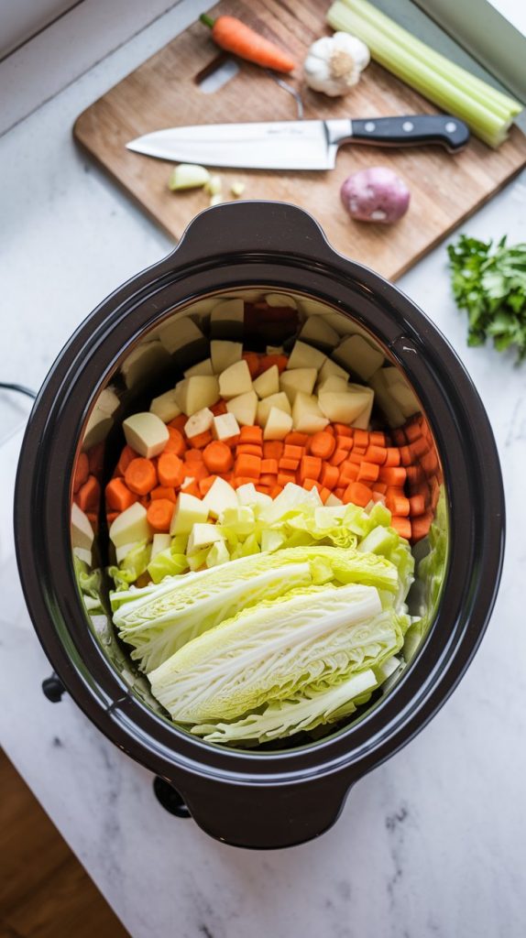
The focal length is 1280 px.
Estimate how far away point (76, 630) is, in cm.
87.8
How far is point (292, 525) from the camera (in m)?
0.95
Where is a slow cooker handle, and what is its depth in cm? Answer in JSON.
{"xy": [267, 811], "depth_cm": 86.6}
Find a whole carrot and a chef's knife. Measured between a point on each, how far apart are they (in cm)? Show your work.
Whole carrot: at (246, 43), depth ~ 112.5 cm
Chef's knife: at (297, 140), depth ~ 111.7 cm
Difference across the image ~ 9.7 cm
Depth difference = 112.5 - 111.7 = 0.8 cm
Total distance = sqrt(difference across the image**2 + depth difference**2) = sqrt(9.7**2 + 0.8**2) = 9.7 cm
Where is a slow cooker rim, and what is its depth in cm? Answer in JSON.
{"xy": [49, 396], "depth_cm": 89.2}
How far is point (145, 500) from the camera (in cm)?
102.2
